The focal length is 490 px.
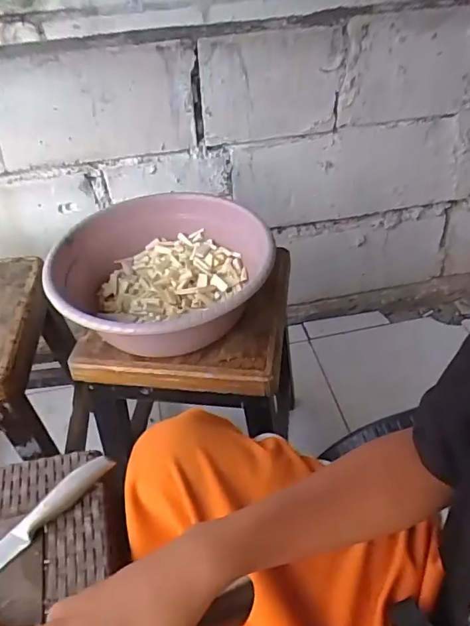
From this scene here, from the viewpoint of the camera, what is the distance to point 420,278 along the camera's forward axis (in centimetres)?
137.4

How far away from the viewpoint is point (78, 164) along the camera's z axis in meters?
0.99

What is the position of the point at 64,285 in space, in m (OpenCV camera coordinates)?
(-0.260, -0.042, 0.742)

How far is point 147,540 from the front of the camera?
0.50 m

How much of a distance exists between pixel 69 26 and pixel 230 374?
2032 mm

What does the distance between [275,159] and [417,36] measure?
360 mm

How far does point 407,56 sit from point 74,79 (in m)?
0.66

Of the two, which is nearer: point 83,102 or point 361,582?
point 361,582

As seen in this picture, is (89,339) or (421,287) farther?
(421,287)

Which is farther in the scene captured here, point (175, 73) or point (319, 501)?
point (175, 73)

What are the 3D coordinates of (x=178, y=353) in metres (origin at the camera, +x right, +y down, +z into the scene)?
(-0.077, 0.055, 0.661)

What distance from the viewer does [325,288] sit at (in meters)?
1.32

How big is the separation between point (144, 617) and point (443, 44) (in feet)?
3.69

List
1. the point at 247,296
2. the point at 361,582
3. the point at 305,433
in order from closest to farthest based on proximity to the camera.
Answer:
1. the point at 361,582
2. the point at 247,296
3. the point at 305,433

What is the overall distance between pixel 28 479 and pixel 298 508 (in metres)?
0.34

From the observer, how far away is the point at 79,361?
67.3 centimetres

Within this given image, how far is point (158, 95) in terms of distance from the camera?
941 millimetres

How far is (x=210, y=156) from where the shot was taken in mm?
1036

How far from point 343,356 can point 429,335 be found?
0.757ft

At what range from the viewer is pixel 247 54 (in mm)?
933

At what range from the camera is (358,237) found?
1.25 metres

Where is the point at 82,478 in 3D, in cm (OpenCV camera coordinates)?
(-16.0, 17.4, 51.2)

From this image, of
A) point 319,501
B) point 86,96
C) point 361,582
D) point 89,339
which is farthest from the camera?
point 86,96
